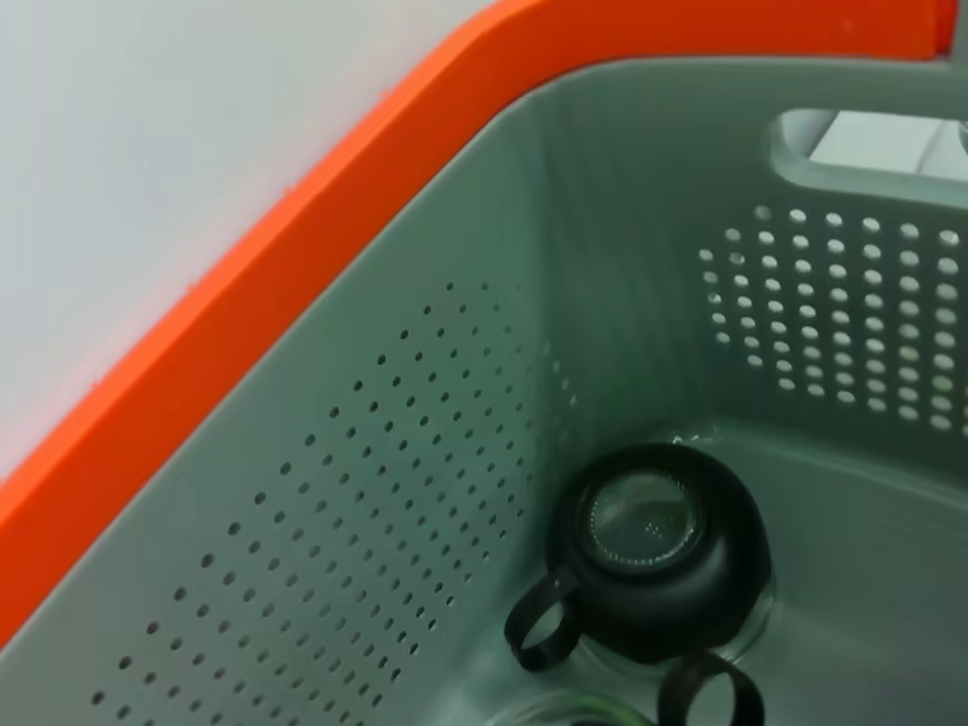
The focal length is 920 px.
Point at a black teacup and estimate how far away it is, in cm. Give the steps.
Location: (654, 549)
Edges: (547, 559), (768, 547)
Size in pixels = sqrt((768 - 547)^2 + (559 - 547)^2) = 221 px
Real size: about 7.2 cm
Depth = focal length * real size / size in pixels = 920 * 7.2 / 221 = 30.0 cm
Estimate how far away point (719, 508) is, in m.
0.295
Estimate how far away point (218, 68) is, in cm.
21.3
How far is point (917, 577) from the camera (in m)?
0.303
